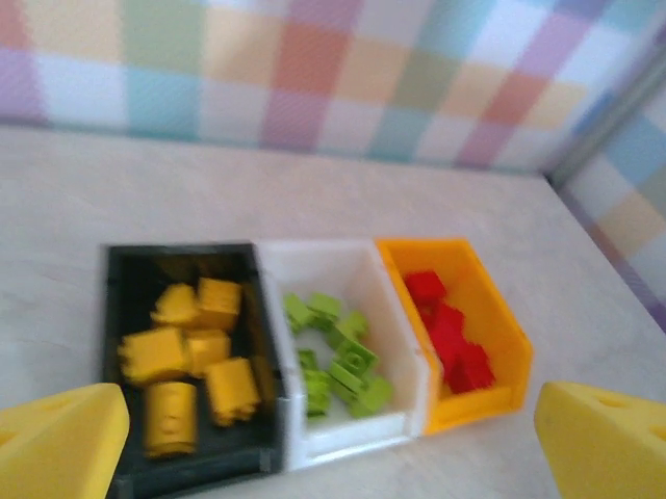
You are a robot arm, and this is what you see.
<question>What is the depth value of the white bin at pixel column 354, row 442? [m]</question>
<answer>0.319m</answer>
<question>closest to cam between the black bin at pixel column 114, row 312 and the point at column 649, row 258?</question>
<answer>the black bin at pixel column 114, row 312</answer>
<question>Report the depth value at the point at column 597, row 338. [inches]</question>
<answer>21.2in</answer>
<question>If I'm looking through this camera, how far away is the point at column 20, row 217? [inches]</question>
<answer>15.6in</answer>
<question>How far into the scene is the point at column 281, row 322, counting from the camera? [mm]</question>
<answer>320mm</answer>
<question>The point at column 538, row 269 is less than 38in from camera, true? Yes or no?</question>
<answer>yes</answer>
